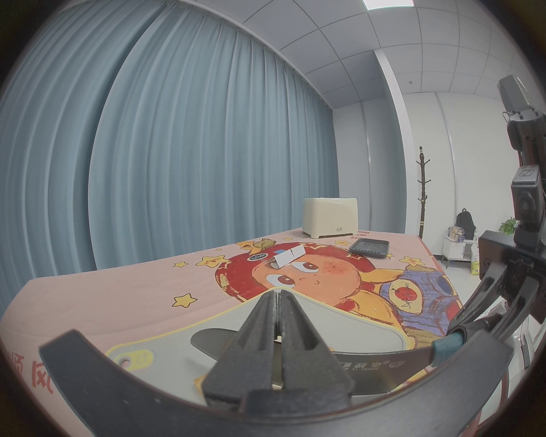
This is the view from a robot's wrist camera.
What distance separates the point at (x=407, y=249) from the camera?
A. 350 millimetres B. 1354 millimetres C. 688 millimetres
A
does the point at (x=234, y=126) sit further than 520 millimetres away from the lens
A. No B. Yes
B
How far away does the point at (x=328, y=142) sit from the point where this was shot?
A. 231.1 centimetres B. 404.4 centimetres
A
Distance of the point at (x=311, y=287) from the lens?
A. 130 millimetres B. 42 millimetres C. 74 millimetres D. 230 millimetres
D
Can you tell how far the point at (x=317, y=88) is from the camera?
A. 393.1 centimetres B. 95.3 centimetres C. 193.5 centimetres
C
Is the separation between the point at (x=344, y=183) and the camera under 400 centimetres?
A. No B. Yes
B
